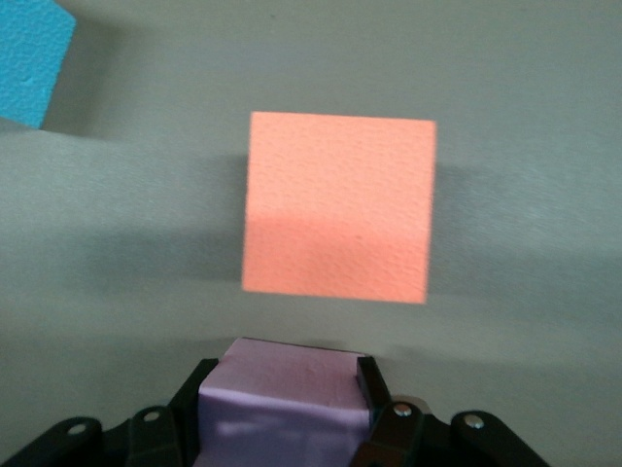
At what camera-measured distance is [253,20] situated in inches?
7.13

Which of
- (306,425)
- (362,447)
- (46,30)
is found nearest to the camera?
(362,447)

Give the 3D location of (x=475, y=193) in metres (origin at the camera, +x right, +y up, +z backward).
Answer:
(0.077, 0.020, -0.177)

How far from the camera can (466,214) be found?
0.582 ft

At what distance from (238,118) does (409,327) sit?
130 mm

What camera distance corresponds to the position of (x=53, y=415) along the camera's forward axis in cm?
19.0

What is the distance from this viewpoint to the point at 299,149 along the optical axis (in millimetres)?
118

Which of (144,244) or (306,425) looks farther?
(144,244)

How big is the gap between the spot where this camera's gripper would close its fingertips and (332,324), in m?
0.032

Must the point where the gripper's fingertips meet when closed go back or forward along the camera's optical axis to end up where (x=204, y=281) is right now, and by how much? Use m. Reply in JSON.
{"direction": "forward", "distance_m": 0.021}

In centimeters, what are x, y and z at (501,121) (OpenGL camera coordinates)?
(8.8, 5.4, -17.6)

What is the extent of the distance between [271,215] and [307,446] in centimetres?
7.2

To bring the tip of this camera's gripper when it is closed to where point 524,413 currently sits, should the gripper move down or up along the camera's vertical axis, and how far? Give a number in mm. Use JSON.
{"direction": "down", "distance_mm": 26}

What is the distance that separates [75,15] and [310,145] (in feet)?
0.518

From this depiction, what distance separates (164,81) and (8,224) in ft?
0.356

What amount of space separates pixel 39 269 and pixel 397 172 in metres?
0.184

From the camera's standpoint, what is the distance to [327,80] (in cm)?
18.0

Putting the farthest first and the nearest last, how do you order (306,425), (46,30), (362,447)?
(46,30), (306,425), (362,447)

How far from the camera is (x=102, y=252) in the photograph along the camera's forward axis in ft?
0.615

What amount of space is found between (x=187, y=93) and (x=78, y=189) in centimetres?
7.3

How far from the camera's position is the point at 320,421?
4.51 inches

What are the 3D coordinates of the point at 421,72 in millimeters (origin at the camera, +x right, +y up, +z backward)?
(51, 77, -177)

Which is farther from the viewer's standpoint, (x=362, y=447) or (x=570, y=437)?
(x=570, y=437)

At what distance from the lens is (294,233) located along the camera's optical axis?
0.391 feet

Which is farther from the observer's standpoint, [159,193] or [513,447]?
[159,193]

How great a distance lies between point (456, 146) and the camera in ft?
0.581

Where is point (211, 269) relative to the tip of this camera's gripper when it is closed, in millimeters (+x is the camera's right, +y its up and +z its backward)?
(-39, 43, -20)
